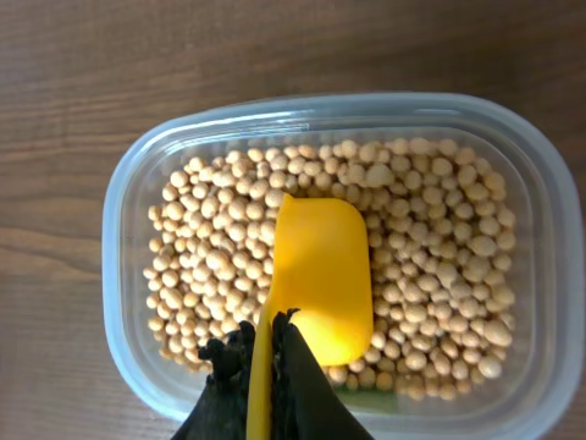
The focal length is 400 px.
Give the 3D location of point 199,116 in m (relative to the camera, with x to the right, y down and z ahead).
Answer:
(-0.035, -0.038, 0.143)

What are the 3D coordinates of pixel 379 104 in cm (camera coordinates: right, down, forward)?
(2.8, -3.8, 13.3)

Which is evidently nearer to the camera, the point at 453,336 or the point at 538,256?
the point at 538,256

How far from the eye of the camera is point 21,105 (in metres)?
0.241

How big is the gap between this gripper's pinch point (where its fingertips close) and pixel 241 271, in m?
0.068

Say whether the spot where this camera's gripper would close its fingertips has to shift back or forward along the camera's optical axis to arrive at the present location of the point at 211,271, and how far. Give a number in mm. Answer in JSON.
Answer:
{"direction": "forward", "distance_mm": 65}

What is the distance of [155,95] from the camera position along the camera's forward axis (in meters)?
0.224

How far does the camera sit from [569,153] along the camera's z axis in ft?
0.617

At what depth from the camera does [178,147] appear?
0.152m

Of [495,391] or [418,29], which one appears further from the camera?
[418,29]

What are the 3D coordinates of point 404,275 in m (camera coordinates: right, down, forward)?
(0.041, 0.020, 0.151)

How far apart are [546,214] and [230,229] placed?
105 millimetres

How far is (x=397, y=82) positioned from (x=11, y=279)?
0.263 m

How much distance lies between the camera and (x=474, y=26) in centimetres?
19.4

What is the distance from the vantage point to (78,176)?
23.3 centimetres

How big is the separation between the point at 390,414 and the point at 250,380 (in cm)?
8.9

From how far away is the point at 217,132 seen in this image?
0.147 meters

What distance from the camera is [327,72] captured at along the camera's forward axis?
0.206 meters

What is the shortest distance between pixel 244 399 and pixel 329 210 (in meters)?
0.083

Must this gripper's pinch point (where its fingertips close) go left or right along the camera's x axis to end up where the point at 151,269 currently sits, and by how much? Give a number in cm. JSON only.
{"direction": "left", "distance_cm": 4.9}

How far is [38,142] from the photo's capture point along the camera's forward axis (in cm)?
23.8

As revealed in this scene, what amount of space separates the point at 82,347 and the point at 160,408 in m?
0.122

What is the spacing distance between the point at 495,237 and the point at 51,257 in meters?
0.242

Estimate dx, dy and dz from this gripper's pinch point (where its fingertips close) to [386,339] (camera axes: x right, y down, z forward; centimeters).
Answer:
(4.5, 1.0, 5.9)

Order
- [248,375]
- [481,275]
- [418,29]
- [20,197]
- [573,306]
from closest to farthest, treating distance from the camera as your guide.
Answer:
[248,375] < [573,306] < [481,275] < [418,29] < [20,197]

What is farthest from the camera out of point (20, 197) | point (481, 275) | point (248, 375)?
point (20, 197)
